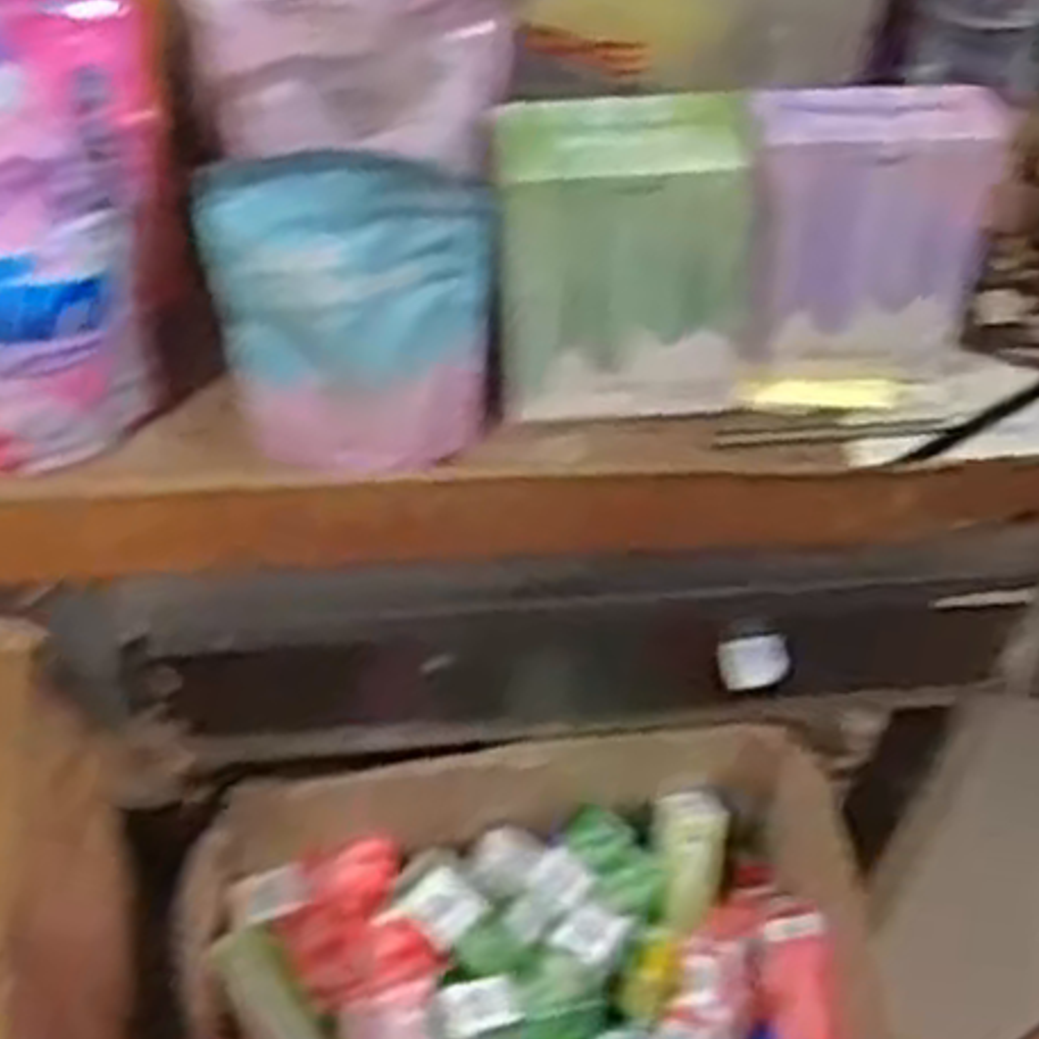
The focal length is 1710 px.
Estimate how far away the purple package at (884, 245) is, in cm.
79.7
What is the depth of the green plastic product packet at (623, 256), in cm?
78.6
